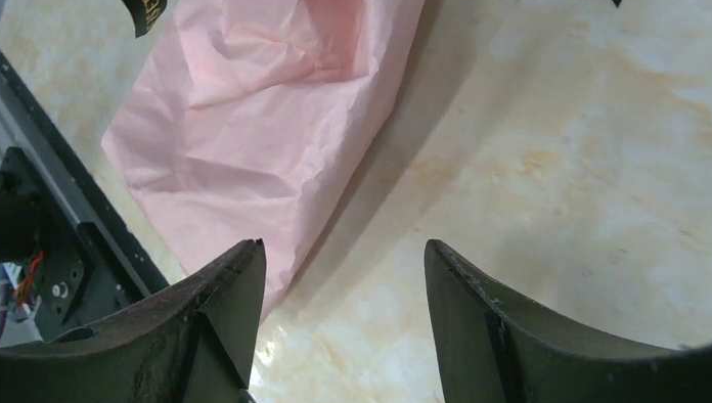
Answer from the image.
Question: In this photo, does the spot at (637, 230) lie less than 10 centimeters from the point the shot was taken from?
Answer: no

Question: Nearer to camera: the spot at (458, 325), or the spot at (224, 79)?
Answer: The spot at (458, 325).

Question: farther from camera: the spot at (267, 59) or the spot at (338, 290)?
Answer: The spot at (338, 290) sits farther back.

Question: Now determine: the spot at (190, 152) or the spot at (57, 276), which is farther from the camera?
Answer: The spot at (57, 276).

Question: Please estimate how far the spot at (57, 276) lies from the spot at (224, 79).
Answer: Looks like 28.7 centimeters.

